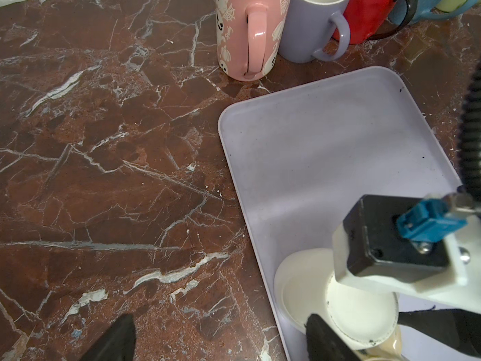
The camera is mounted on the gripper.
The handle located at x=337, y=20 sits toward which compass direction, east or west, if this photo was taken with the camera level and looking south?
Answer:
West.
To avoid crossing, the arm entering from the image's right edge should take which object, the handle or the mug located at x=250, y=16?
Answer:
The handle.
